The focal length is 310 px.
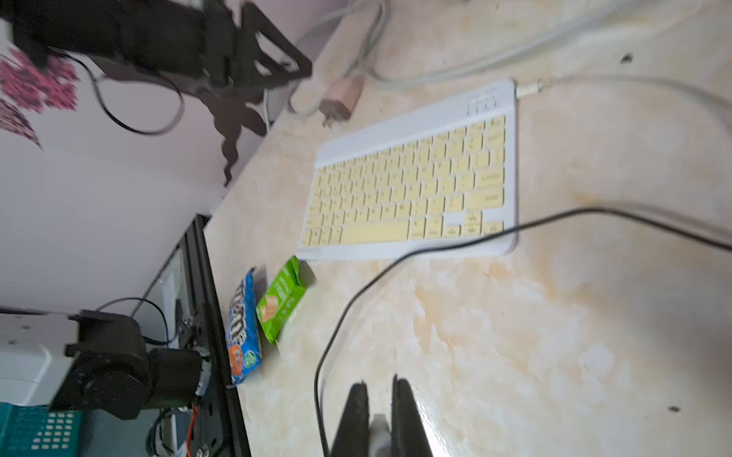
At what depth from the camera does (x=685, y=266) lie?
16.8 centimetres

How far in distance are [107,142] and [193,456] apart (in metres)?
0.46

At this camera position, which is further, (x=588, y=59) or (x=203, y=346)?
(x=203, y=346)

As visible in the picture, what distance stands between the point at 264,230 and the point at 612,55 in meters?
0.43

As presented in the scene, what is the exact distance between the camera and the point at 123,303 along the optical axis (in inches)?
26.37

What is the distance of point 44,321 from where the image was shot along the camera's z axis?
31.2 cm

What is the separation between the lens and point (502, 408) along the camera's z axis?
0.661 feet

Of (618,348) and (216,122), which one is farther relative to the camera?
(216,122)

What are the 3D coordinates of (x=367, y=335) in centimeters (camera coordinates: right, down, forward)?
(0.2, 9.0, 28.5)

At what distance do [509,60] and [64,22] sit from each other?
0.35m

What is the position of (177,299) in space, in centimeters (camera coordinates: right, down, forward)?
(-33.0, 11.6, 55.7)

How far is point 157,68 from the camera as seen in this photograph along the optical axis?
10.20 inches

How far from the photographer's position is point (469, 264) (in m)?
0.25

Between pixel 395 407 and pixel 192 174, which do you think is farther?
pixel 192 174

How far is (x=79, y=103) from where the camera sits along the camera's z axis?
46.9cm

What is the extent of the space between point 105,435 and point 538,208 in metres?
0.74

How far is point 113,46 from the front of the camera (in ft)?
0.79

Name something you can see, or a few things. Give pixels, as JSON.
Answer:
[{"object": "seemingly white cable", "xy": [377, 429]}]
